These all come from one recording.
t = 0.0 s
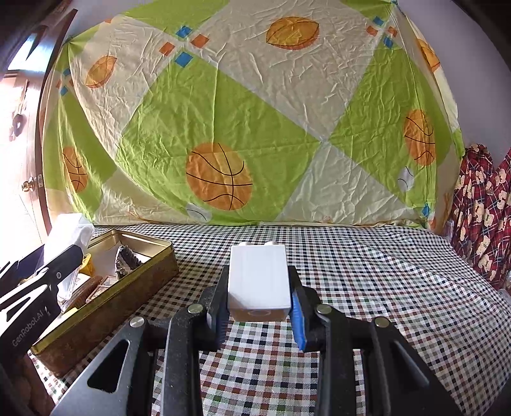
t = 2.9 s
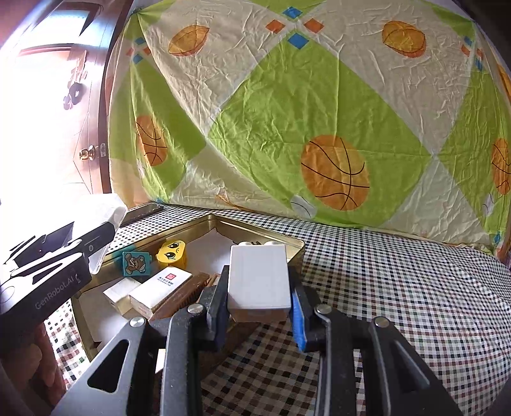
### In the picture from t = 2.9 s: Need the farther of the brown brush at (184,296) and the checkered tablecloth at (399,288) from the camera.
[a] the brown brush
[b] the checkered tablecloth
b

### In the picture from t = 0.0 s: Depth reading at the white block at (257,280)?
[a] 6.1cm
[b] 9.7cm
b

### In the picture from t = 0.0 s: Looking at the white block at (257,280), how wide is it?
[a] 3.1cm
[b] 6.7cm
a

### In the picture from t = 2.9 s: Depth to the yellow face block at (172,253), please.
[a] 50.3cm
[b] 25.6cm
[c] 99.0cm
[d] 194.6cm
b

